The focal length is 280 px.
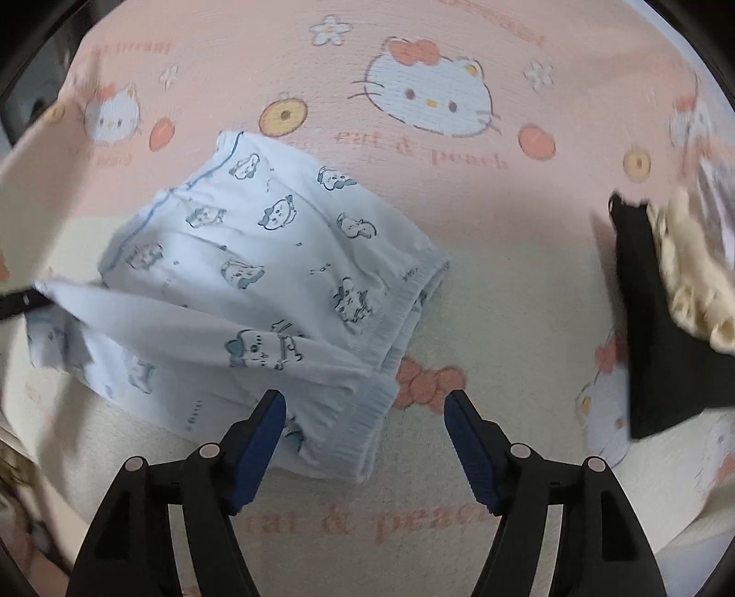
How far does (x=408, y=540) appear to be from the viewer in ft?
0.475

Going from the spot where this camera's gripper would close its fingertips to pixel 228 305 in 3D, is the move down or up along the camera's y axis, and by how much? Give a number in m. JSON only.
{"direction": "up", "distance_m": 0.044}

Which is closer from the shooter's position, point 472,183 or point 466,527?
point 466,527

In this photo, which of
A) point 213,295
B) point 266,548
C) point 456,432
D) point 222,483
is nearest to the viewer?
point 222,483

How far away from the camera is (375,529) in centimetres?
14.9

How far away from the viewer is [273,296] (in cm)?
21.8

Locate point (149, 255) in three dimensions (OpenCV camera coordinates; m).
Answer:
(-0.223, -0.061, 0.222)

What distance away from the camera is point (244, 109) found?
0.289m

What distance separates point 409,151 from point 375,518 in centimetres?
35.2

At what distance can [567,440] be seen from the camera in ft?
0.547

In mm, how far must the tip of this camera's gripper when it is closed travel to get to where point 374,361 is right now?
65

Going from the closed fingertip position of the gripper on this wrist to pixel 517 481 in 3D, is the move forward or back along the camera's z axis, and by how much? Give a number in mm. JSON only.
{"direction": "back", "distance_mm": 71}

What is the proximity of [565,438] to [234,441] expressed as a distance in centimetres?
22.6

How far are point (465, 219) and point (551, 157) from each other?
0.655ft

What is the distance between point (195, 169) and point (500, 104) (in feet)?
1.398

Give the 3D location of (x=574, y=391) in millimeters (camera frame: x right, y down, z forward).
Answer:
(172, 64, 182)

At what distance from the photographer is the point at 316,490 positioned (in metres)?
0.159

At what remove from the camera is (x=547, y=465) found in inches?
2.45

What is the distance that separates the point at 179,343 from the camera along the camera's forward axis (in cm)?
15.7

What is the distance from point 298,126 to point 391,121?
11.5 centimetres

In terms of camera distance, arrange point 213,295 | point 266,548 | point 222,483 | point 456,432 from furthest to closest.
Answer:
point 213,295
point 266,548
point 456,432
point 222,483

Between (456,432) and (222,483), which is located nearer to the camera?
(222,483)

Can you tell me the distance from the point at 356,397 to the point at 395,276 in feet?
0.350

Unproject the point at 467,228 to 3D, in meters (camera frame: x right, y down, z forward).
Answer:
(0.095, -0.082, 0.249)

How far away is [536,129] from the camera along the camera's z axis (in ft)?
0.926

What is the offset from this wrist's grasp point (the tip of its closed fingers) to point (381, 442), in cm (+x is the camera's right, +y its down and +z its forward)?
(0.8, 4.8, 4.4)
